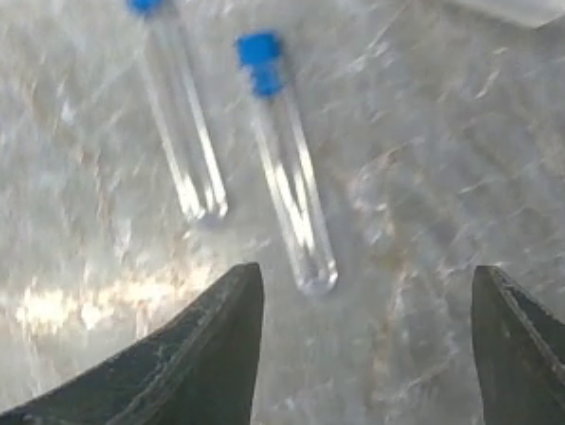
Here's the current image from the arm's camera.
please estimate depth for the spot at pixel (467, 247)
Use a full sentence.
Seen from the camera, the spot at pixel (467, 247) lies at a depth of 242 millimeters.
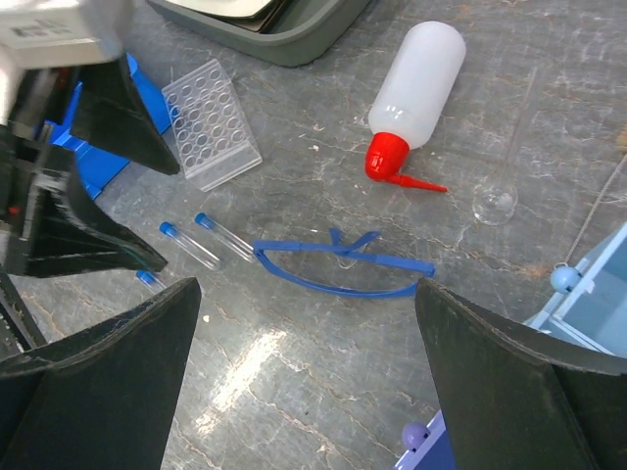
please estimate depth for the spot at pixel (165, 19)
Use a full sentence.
Seen from the camera, the spot at pixel (165, 19) lies at a depth of 544 millimeters.
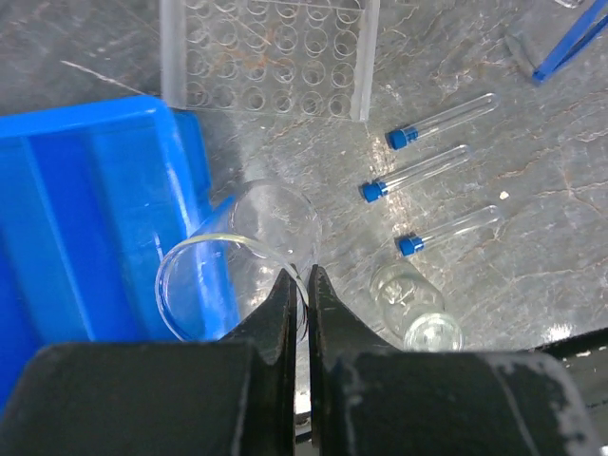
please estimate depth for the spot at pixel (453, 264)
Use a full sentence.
Seen from the camera, the spot at pixel (453, 264) lies at a depth of 313 millimeters.
